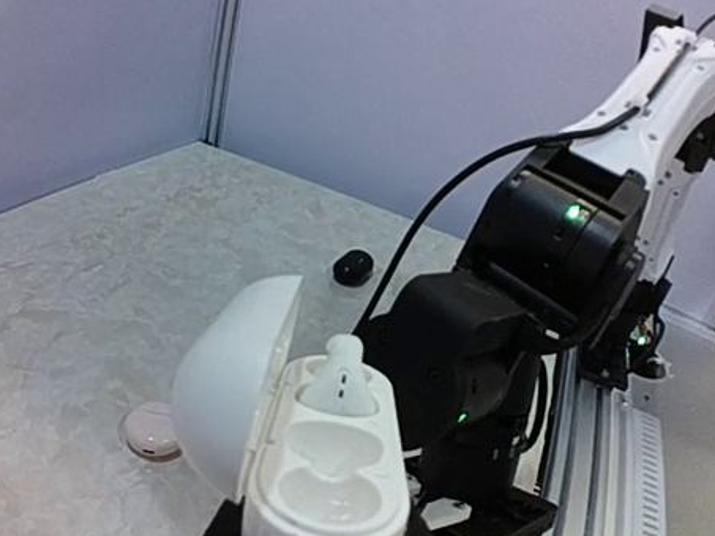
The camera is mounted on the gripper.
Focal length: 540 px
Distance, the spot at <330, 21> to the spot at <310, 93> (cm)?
13.7 cm
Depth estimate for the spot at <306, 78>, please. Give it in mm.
917 mm
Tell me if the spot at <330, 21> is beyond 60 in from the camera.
no
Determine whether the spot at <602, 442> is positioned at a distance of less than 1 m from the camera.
yes
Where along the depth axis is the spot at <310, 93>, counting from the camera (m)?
0.925 m
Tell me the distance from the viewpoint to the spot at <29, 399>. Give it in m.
0.381 m
